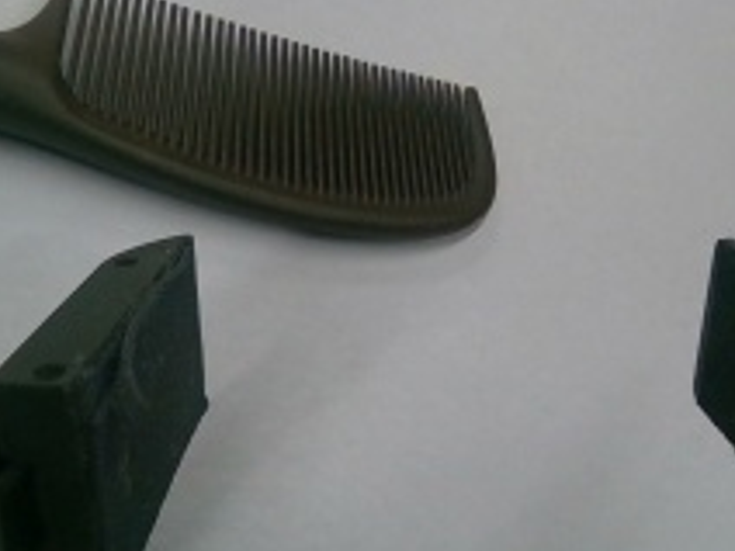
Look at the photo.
Q1. Tell me the distance between the spot at pixel column 507, row 112 and the spot at pixel column 36, row 157. [cm]
A1. approx. 12.1 centimetres

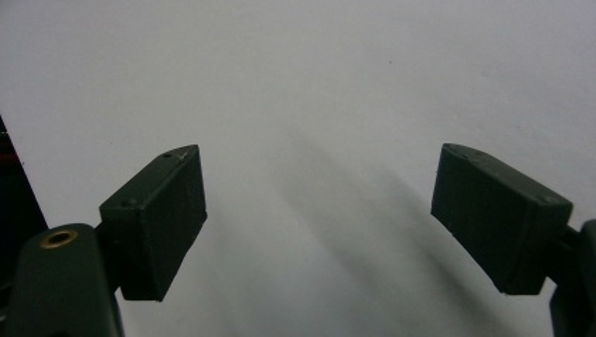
Q2. Tell me the distance between the spot at pixel column 26, row 44 and the spot at pixel column 522, row 160. [cm]
A2. approx. 33.1 centimetres

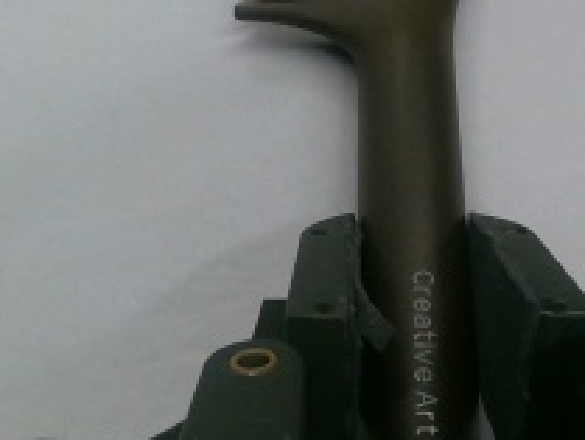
Q3. Tell me the distance between the spot at pixel column 62, row 124 and the spot at pixel column 194, row 51. [cm]
A3. approx. 3.1 centimetres

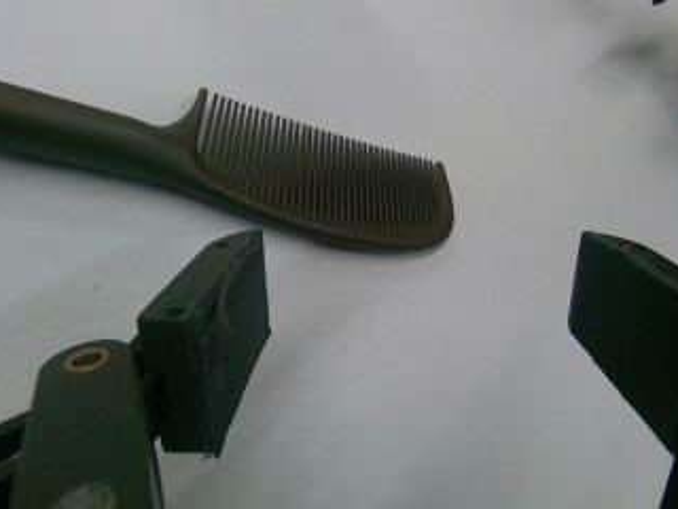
Q4. Tell me the distance between the spot at pixel column 183, row 471 and the spot at pixel column 310, row 75. [cm]
A4. approx. 16.1 centimetres

